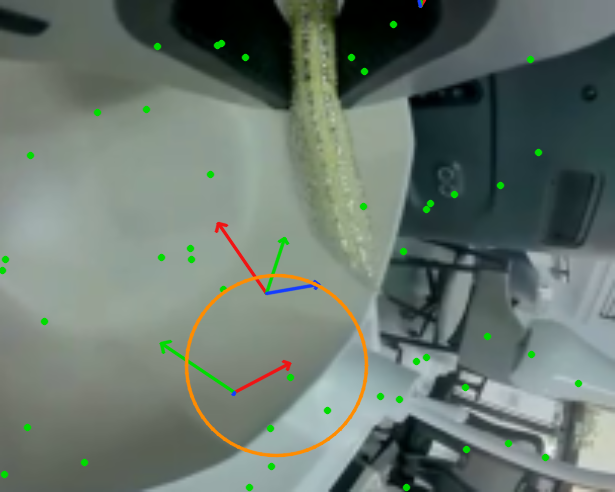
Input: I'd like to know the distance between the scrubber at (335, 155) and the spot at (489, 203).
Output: 341 mm
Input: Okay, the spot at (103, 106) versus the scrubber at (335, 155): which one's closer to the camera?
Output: the scrubber at (335, 155)
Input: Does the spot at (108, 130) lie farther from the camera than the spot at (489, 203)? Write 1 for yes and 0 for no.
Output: 0
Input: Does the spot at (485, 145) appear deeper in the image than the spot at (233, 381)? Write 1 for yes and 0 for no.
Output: 1
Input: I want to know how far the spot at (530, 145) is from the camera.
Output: 251 mm
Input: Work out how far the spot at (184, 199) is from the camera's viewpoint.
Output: 179 mm
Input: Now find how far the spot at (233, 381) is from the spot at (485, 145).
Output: 348 mm
